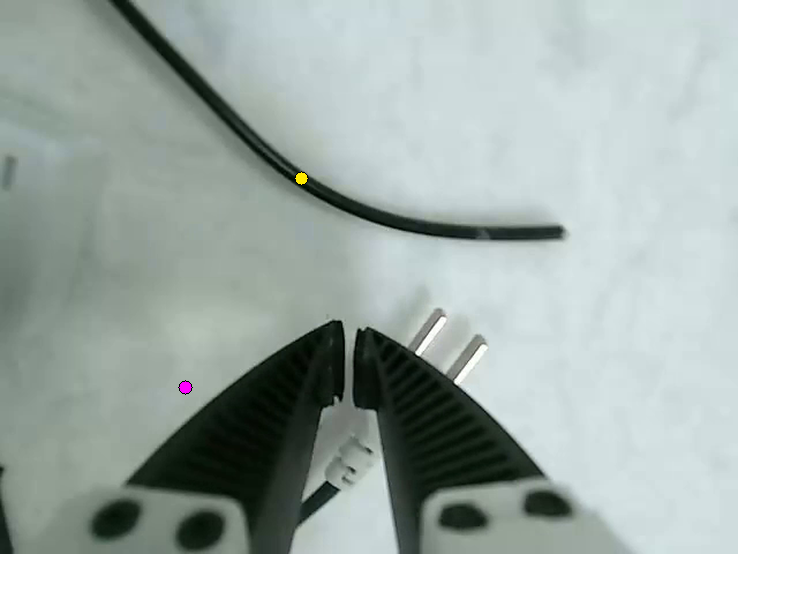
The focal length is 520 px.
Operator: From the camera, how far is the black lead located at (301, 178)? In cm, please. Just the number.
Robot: 12.4
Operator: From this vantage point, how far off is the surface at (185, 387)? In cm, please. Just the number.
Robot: 14.3
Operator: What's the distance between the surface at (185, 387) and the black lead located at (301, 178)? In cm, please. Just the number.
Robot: 6.6
